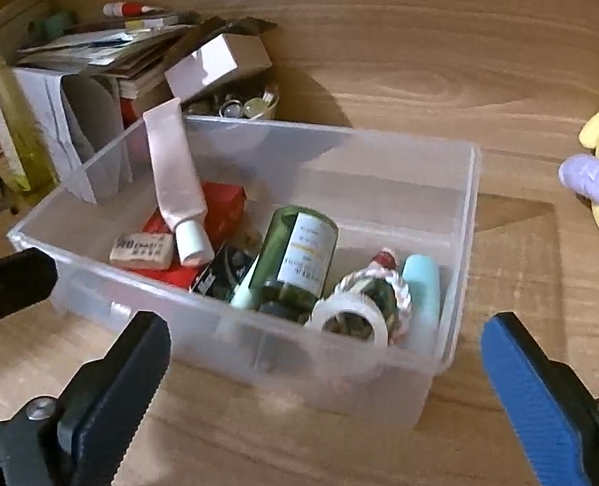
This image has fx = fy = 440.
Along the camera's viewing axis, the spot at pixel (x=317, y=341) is 16.4 centimetres out.
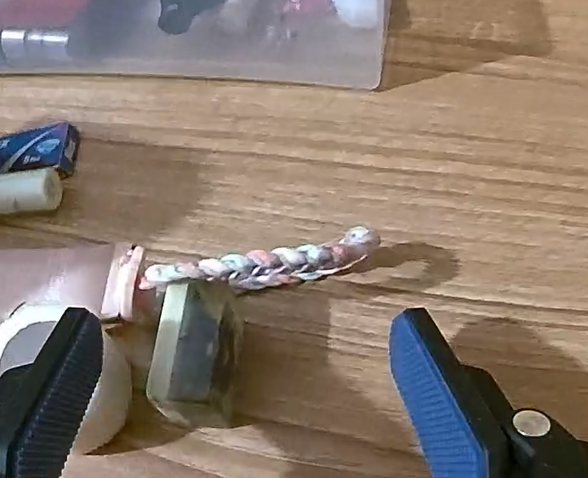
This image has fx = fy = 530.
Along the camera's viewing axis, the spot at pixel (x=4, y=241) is 17.8 centimetres out.
